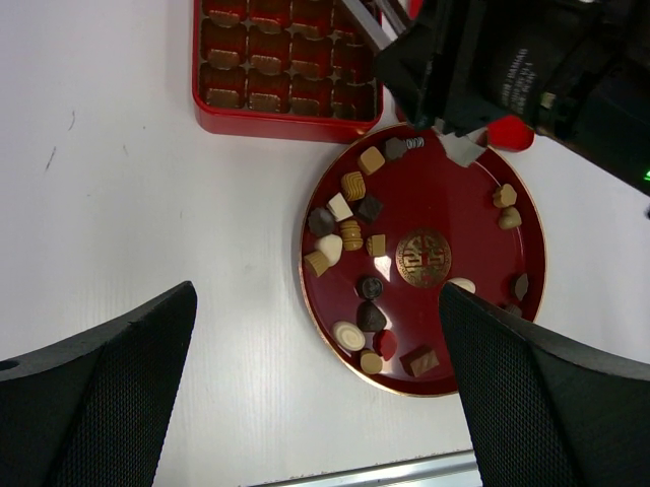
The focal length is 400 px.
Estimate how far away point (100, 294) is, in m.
0.373
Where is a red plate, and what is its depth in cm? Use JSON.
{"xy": [432, 197], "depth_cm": 46.7}
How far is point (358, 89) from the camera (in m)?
0.421
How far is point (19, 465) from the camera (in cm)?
6.5
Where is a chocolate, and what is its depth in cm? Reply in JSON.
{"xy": [371, 320], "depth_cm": 42.0}
